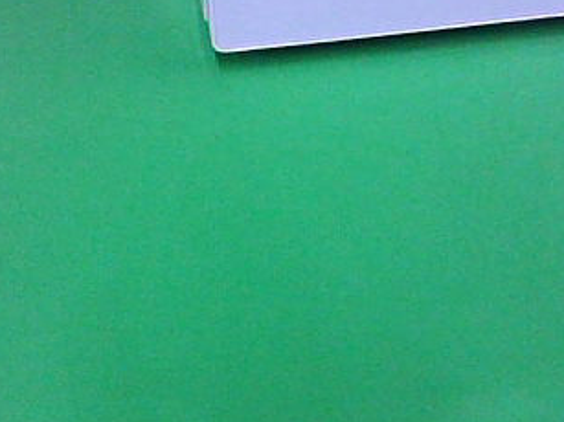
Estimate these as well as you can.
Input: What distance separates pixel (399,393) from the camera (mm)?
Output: 411 mm.
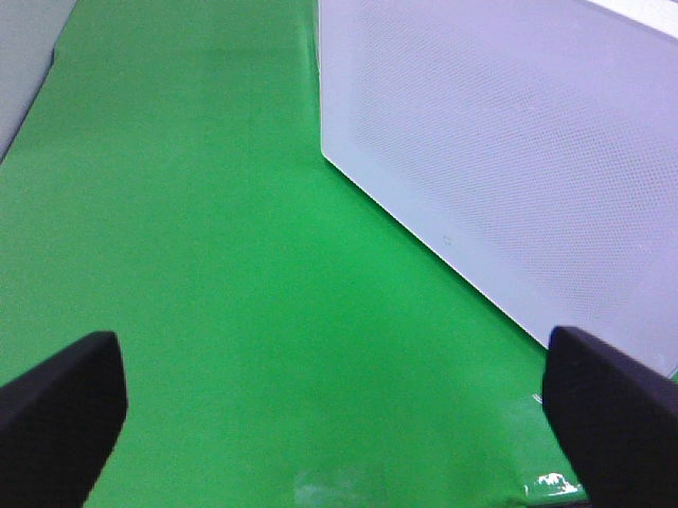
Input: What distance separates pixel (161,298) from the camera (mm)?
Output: 438 mm.
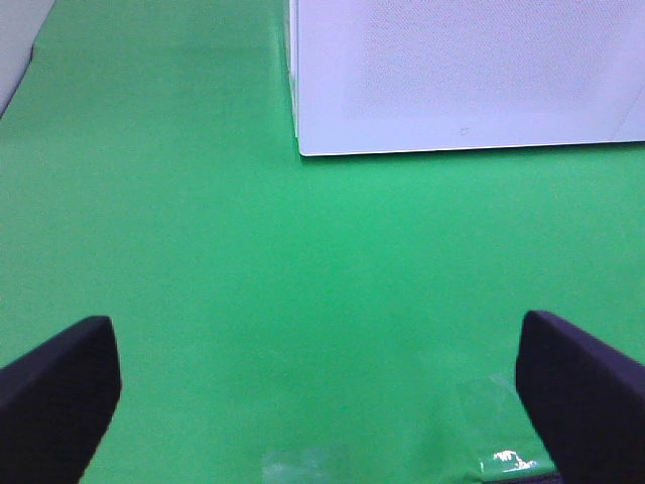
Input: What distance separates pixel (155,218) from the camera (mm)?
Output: 490 mm.
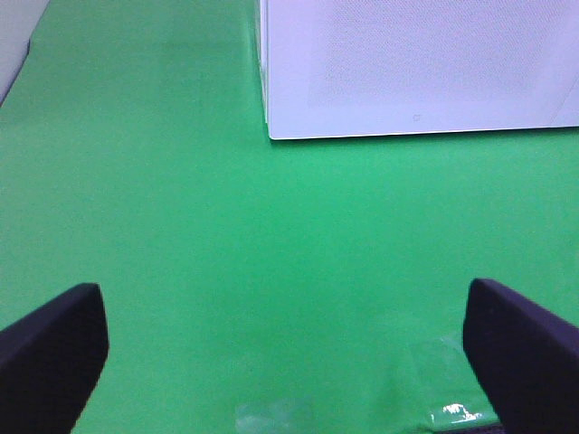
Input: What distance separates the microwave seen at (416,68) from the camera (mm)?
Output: 504 mm.
